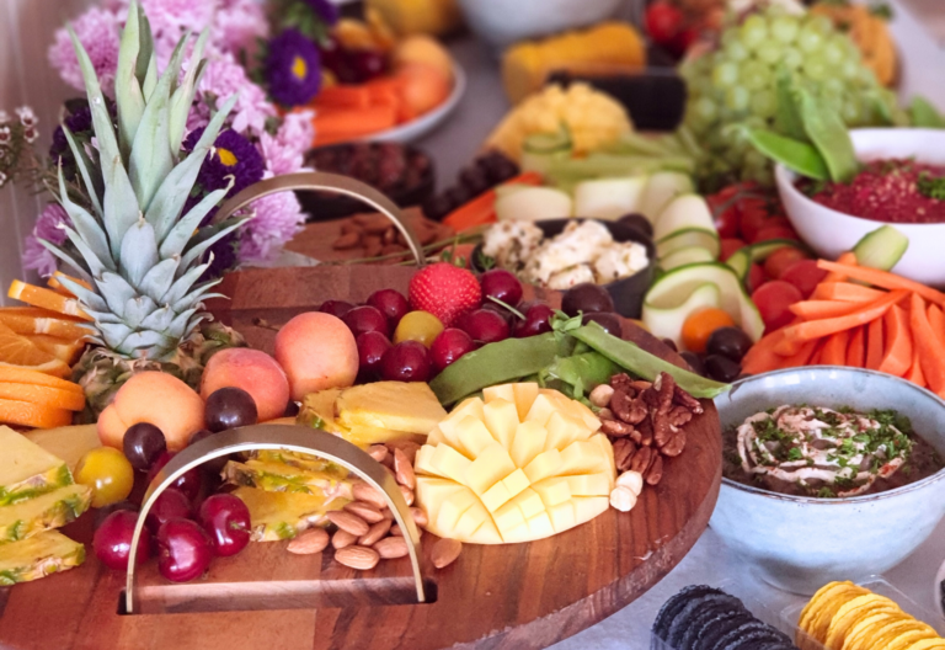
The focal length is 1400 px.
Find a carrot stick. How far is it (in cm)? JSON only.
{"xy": [845, 320], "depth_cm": 93.0}
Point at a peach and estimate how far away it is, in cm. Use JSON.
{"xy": [153, 410], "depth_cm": 71.4}
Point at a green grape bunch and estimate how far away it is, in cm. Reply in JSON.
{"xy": [754, 88], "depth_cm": 124.5}
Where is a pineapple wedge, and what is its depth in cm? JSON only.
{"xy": [284, 512], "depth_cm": 68.8}
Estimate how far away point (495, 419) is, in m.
0.701
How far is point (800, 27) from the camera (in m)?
1.262
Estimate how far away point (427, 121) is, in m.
1.524
